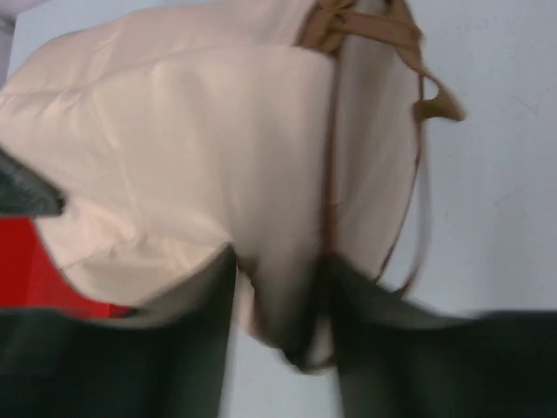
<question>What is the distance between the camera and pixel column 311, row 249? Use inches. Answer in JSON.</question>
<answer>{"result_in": 4.7}</answer>
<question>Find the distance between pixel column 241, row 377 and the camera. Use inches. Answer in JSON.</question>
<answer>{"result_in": 14.4}</answer>
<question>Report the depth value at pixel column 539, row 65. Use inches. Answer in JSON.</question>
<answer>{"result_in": 11.5}</answer>
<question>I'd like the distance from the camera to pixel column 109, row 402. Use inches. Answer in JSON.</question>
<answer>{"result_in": 1.7}</answer>
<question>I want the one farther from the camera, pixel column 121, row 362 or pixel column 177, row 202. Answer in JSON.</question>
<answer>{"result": "pixel column 177, row 202"}</answer>
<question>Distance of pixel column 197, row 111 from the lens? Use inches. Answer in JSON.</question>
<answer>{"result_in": 4.9}</answer>
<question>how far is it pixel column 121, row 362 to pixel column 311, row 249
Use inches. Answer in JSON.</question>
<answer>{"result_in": 3.2}</answer>
